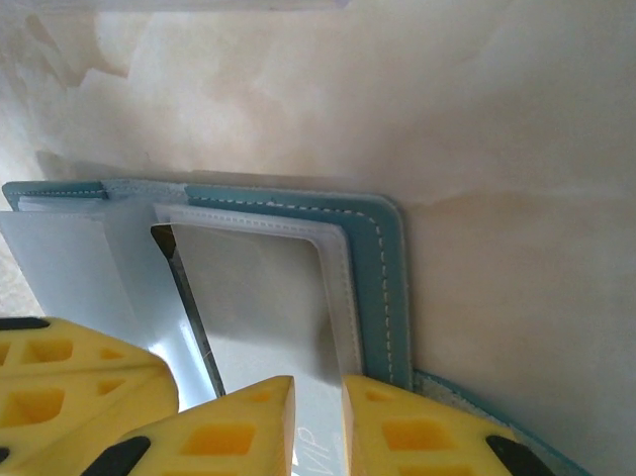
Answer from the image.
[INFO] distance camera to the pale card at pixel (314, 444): 11.2 cm
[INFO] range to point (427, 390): 8.6 cm
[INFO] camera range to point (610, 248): 5.6 cm
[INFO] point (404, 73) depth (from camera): 6.2 cm
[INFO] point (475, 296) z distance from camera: 7.2 cm
